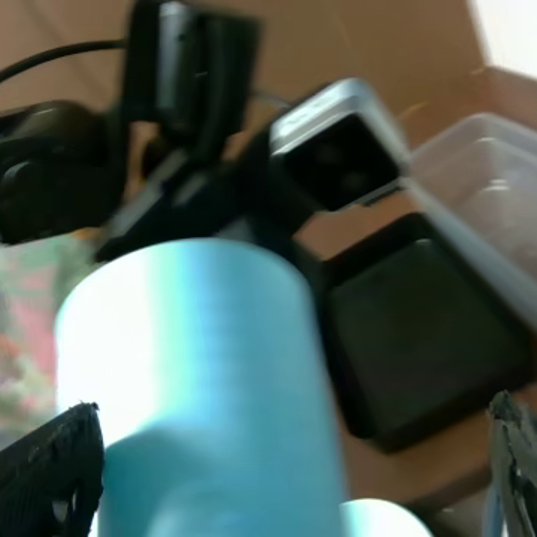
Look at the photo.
Input: What is the separation between the fingertips and the black tray seen at (428, 348)?
(A) 28.3 centimeters (B) 18.3 centimeters (C) 43.7 centimeters
Output: C
